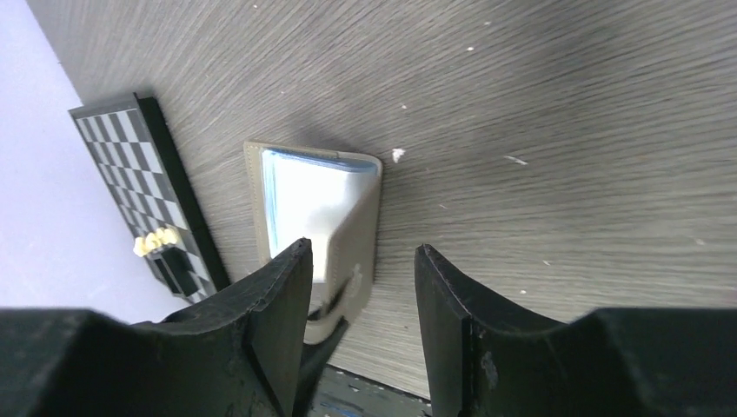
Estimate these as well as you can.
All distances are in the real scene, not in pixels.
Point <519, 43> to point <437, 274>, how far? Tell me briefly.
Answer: Just about 9.7 cm.
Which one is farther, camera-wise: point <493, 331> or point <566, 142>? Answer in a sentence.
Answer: The more distant is point <566, 142>.
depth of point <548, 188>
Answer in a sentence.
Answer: The camera is 16.0 cm from point <548, 188>.
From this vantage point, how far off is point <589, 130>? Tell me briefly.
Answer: Roughly 14.0 cm from the viewpoint.
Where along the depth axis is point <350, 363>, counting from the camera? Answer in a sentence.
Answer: The camera is 35.3 cm from point <350, 363>.
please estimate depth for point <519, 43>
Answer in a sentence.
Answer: I'd estimate 14.3 cm.
